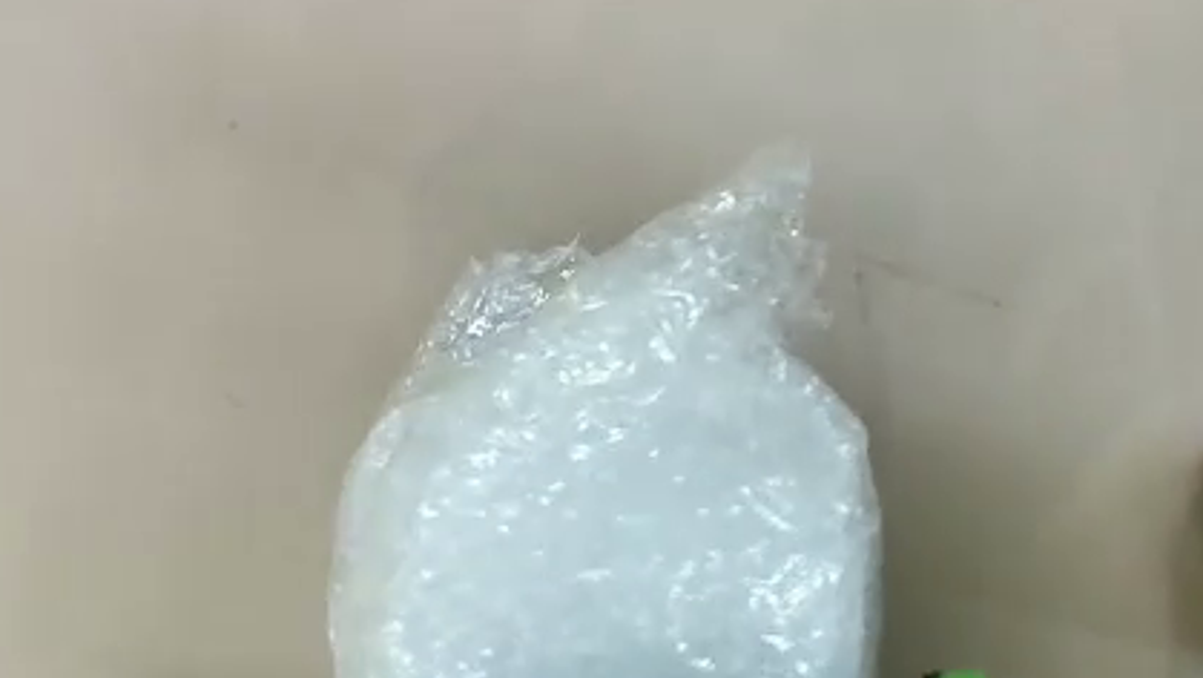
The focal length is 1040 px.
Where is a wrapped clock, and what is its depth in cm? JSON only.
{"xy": [621, 507], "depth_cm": 10.9}
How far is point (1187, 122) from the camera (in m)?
0.153
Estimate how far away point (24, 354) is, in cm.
17.5
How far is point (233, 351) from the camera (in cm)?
17.2
